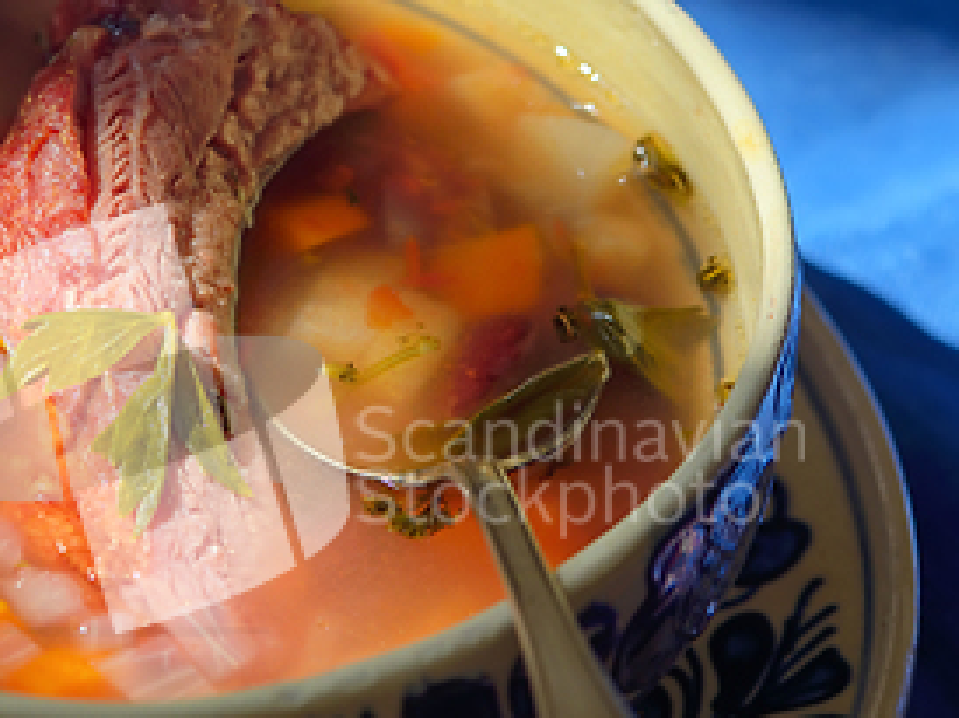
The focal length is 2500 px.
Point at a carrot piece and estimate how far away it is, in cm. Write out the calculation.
Pixel: (491, 271)
Edges: (425, 281), (544, 260)
Size in pixels = √((544 − 425)² + (281 − 260)²) = 121 px
Real size ≈ 1.9 cm
Distance = focal length × real size / size in pixels = 2500 × 1.9 / 121 = 39.3 cm
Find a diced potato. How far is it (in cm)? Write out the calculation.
Pixel: (365, 344)
Edges: (302, 295), (442, 359)
Size in pixels = √((442 − 302)² + (359 − 295)²) = 154 px
Real size ≈ 2.3 cm
Distance = focal length × real size / size in pixels = 2500 × 2.3 / 154 = 37.3 cm
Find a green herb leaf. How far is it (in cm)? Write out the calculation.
Pixel: (145, 439)
Edges: (138, 534), (169, 327)
Size in pixels = √((169 − 138)² + (534 − 327)²) = 209 px
Real size ≈ 2.9 cm
Distance = focal length × real size / size in pixels = 2500 × 2.9 / 209 = 34.7 cm
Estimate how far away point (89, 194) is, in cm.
38.2
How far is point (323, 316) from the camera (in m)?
0.379
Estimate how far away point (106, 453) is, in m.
0.347
